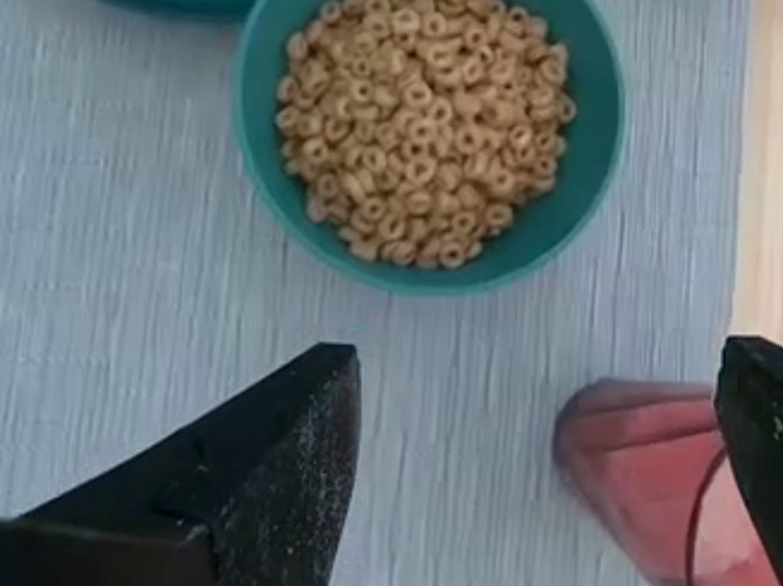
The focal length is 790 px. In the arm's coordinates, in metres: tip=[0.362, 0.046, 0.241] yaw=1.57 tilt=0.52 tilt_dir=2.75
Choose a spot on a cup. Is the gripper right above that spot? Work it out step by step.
Cup: pixel (662, 493)
Where the gripper would land: (378, 332)
Offset right in the picture ≈ 0.071 m
Offset up in the picture ≈ -0.046 m
Picture right, in the arm's axes = (cos(yaw), sin(yaw)) = (cos(1.57), sin(1.57)) = (0.001, 1.000)
Picture up, in the arm's axes = (-sin(yaw), cos(yaw)) = (-1.000, 0.001)
Move = offset right × picture right + offset up × picture up = 0.071 × (0.001, 1.000) + (-0.046) × (-1.000, 0.001) = (0.046, 0.071) m
Goal = tip + move = (0.362, 0.046) + (0.046, 0.071) = (0.408, 0.117) m
Length of the move = √(0.046² + 0.071²) = 0.085 m
Lined up (within 0.02 m)? 0.085 ≥ 0.02, so no
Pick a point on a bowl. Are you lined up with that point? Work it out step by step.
Bowl: pixel (429, 94)
Where the gripper would land: (378, 332)
Offset right in the picture ≈ 0.012 m
Offset up in the picture ≈ 0.093 m
Picture right, in the arm's axes = (cos(yaw), sin(yaw)) = (cos(1.57), sin(1.57)) = (0.001, 1.000)
Picture up, in the arm's axes = (-sin(yaw), cos(yaw)) = (-1.000, 0.001)
Move = offset right × picture right + offset up × picture up = 0.012 × (0.001, 1.000) + 0.093 × (-1.000, 0.001) = (-0.093, 0.012) m
Goal = tip + move = (0.362, 0.046) + (-0.093, 0.012) = (0.269, 0.058) m
Length of the move = √((-0.093)² + 0.012²) = 0.094 m
Lined up (within 0.02 m)? 0.094 ≥ 0.02, so no
